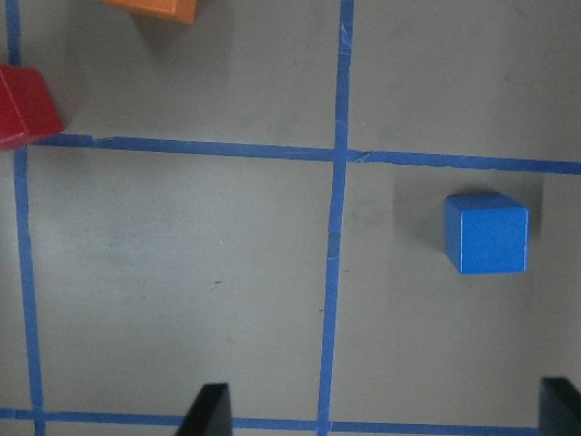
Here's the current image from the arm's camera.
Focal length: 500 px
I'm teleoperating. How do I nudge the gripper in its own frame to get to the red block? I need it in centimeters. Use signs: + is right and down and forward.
-22.8, -10.4, 19.0
